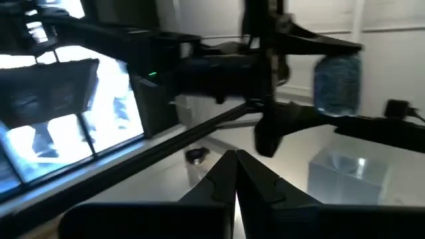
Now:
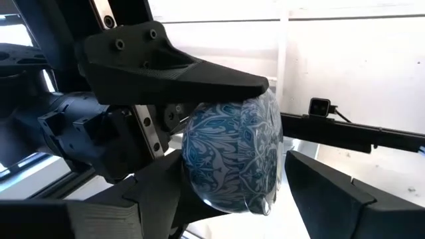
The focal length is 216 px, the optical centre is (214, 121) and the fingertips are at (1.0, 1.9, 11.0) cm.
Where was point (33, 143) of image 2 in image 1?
[182, 87]
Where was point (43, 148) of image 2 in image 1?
[187, 91]
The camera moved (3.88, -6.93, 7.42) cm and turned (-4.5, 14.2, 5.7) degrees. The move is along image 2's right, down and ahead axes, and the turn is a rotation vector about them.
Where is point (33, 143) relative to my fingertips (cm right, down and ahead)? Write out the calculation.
Same point in image 1: (182, 87)
Lens distortion: small
Corrected for the turn = (182, 87) rotated by (4.5, -14.2, -5.7) degrees = (118, 73)
Disparity in x = 118 - 33 = 85 px
Pixels from centre = 118 - 214 = -96 px
Depth = (focal length × move right - pixels from centre × move ahead) / disparity = (216 × 3.88 - (-96) × 7.42) / 85 = (838.08 - (-712.32)) / 85 = 1550.4 / 85 = 18.2 cm
Right of the camera ≈ -15.5 cm
Down from the camera ≈ 1.9 cm
From the fingertips = (right, down, depth) - fingertips = (-15.5, 1.9, 18.2) - (1.0, 1.9, 11.0) = (-16.5, 0.0, 7.2) cm
Is that point where the fingertips would close? no
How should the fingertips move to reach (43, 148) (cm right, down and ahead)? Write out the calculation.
Same point in image 1: (187, 91)
Lens distortion: small
Corrected for the turn = (187, 91) rotated by (4.5, -14.2, -5.7) degrees = (125, 77)
Disparity in x = 125 - 43 = 82 px
Pixels from centre = 125 - 214 = -89 px
Depth = (focal length × move right - pixels from centre × move ahead) / disparity = (216 × 3.88 - (-89) × 7.42) / 82 = (838.08 - (-660.38)) / 82 = 1498.46 / 82 = 18.3 cm
Right of the camera ≈ -14.7 cm
Down from the camera ≈ 2.3 cm
From the fingertips = (right, down, depth) - fingertips = (-14.7, 2.3, 18.3) - (1.0, 1.9, 11.0) = (-15.7, 0.4, 7.3) cm
Is that point where the fingertips would close? no
